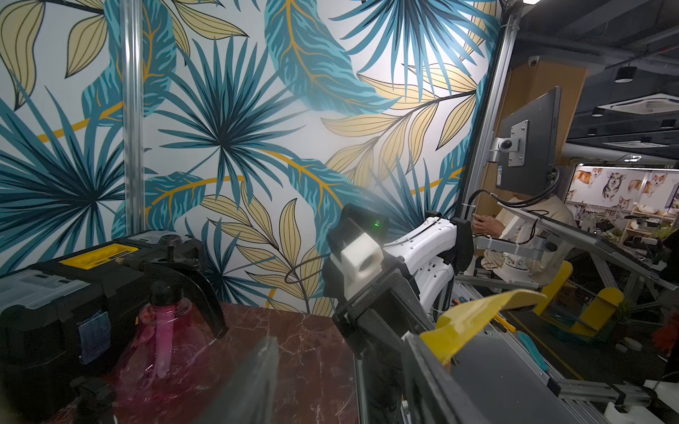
(1) What's the distance to the spot at pixel (100, 220) from the camera position? (in centimetres)
Solution: roughly 66.2 cm
(2) What's the distance to the spot at pixel (554, 225) from the camera position? (in centimetres)
Solution: roughly 62.8 cm
(3) What's the distance to the spot at pixel (143, 179) from the camera position? (in centimetres)
Solution: roughly 75.0 cm
